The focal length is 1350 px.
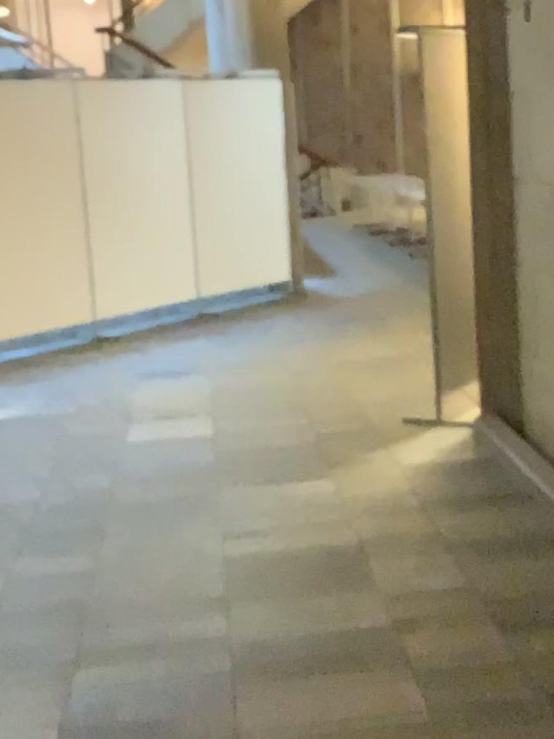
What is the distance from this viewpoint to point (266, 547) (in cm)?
495

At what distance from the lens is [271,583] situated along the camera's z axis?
4.57m

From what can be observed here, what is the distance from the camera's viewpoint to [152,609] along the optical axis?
14.5 ft

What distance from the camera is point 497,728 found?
11.1ft
